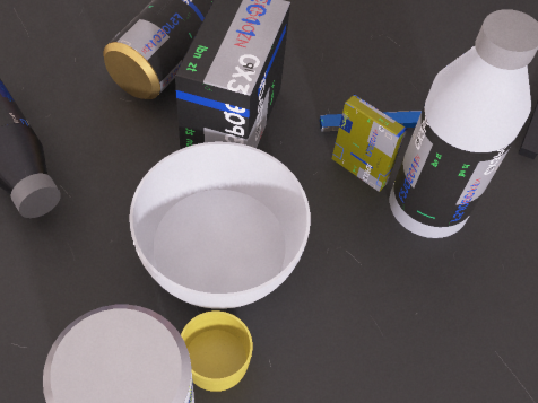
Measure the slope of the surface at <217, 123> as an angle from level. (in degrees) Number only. 90
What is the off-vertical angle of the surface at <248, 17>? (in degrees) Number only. 90
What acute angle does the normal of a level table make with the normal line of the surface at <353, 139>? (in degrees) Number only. 90
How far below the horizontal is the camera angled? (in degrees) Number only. 58
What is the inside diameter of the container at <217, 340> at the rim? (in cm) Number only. 4.1
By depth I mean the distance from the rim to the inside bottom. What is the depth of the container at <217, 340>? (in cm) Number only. 2.3
